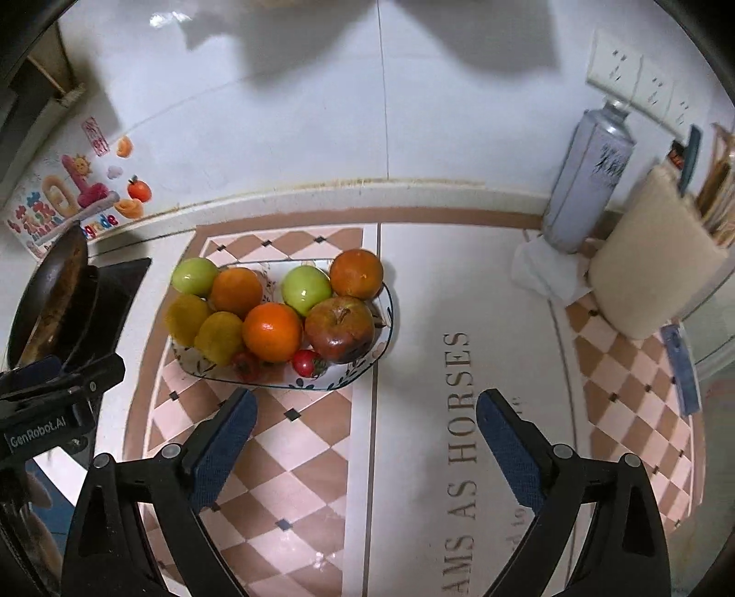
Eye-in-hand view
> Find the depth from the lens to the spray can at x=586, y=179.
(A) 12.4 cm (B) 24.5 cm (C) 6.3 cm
B
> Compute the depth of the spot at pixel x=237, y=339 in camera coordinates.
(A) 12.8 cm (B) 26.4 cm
B
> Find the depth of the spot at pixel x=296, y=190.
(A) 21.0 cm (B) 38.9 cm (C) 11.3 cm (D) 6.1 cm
B
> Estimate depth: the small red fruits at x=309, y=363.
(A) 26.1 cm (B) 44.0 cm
A
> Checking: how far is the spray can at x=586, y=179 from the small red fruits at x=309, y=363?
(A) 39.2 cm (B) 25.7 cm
A
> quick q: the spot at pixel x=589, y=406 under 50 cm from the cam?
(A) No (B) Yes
B
